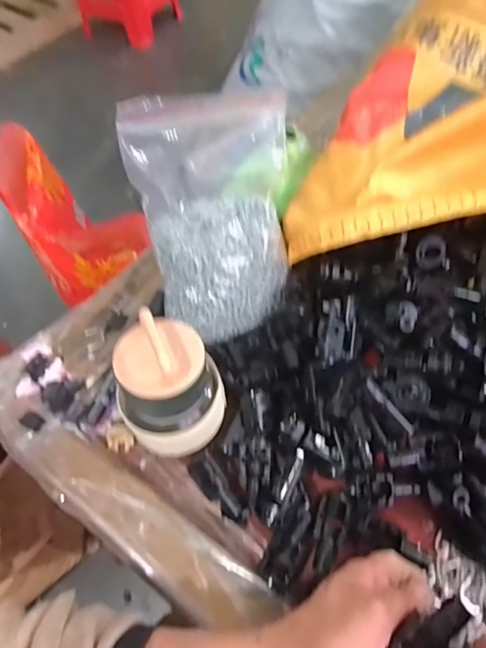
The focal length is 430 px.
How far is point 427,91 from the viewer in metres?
0.479

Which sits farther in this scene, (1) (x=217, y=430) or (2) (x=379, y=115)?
(2) (x=379, y=115)

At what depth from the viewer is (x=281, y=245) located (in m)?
0.387

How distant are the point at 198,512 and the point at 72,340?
190 millimetres

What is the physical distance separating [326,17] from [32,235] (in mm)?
678

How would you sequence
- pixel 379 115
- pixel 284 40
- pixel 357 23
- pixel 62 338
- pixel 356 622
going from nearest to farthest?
pixel 356 622, pixel 62 338, pixel 379 115, pixel 357 23, pixel 284 40

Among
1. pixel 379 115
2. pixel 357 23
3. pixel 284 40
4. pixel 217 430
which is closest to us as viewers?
pixel 217 430

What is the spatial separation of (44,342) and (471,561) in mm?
392

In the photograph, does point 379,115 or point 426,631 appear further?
point 379,115

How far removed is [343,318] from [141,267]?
0.672ft

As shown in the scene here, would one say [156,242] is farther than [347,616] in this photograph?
Yes

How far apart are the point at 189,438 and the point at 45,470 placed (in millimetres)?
126

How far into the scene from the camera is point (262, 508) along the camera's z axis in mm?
315

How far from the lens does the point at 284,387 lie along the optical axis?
0.367 m

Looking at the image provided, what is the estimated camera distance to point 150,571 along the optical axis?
30.4 centimetres

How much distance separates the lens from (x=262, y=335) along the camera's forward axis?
15.19 inches

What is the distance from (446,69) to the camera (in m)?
0.476

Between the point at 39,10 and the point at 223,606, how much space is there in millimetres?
2827

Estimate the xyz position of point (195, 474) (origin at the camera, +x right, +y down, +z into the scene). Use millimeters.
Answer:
(-38, 121, 347)

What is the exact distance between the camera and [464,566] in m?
0.310

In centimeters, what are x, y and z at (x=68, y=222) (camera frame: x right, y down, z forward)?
(-29.5, -17.1, 72.8)

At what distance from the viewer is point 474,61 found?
18.62 inches

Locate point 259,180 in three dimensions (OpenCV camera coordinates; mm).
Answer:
(16, -139, 420)
